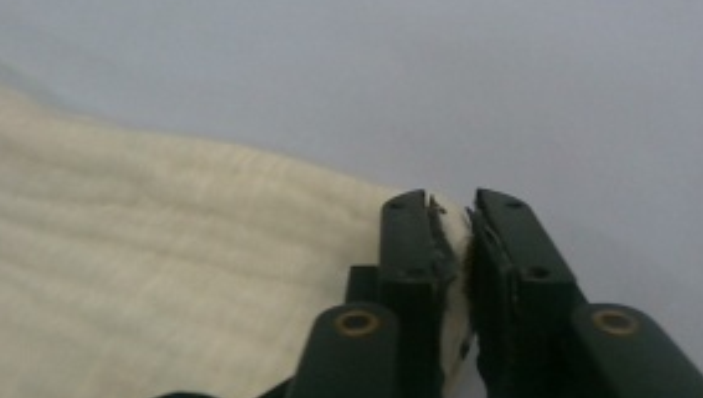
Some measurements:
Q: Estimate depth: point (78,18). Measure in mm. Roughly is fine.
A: 185 mm
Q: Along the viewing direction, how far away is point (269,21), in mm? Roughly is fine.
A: 174 mm
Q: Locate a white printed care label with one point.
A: Not in this picture
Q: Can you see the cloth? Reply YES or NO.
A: YES
